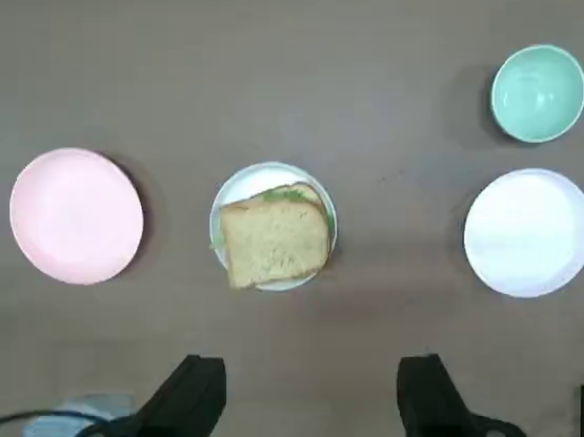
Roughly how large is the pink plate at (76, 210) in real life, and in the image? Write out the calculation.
True size ≈ 19.9 cm
Opposite edges: (76, 148), (76, 283)
Size in pixels = 283 - 148 = 135 px
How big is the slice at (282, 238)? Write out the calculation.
True size ≈ 14.3 cm
Opposite edges: (226, 247), (328, 232)
Size in pixels = sqrt((328 - 226)^2 + (247 - 232)^2) = 103 px
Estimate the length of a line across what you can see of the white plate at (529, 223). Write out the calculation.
True size ≈ 18.5 cm
Opposite edges: (529, 169), (529, 296)
Size in pixels = 296 - 169 = 127 px
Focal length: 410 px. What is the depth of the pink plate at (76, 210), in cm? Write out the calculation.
Distance = focal length * true size / size in pixels = 410 * 19.9 / 135 = 60.4 cm
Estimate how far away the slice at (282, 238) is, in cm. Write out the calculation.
Distance = focal length * true size / size in pixels = 410 * 14.3 / 103 = 56.9 cm
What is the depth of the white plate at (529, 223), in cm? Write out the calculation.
Distance = focal length * true size / size in pixels = 410 * 18.5 / 127 = 59.7 cm
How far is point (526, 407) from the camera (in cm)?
63.2
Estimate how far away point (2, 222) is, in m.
0.62
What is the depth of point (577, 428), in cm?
63.4
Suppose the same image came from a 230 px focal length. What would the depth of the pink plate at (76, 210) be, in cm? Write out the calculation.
Distance = focal length * true size / size in pixels = 230 * 19.9 / 135 = 33.9 cm
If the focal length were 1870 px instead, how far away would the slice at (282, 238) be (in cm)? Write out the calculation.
Distance = focal length * true size / size in pixels = 1870 * 14.3 / 103 = 259.6 cm
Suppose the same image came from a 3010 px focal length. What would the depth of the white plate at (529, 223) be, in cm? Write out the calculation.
Distance = focal length * true size / size in pixels = 3010 * 18.5 / 127 = 438.5 cm
